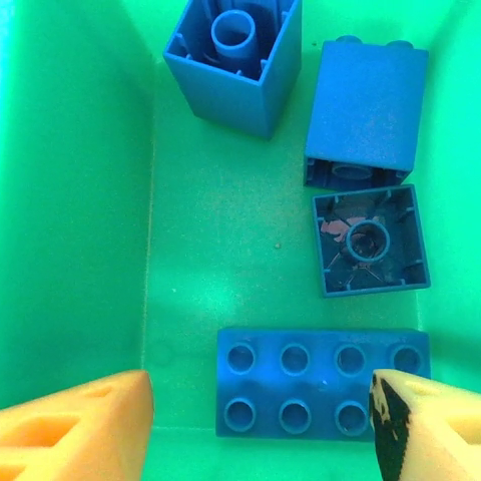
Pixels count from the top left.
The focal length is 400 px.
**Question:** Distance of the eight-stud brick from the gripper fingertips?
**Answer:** 4.4 centimetres.

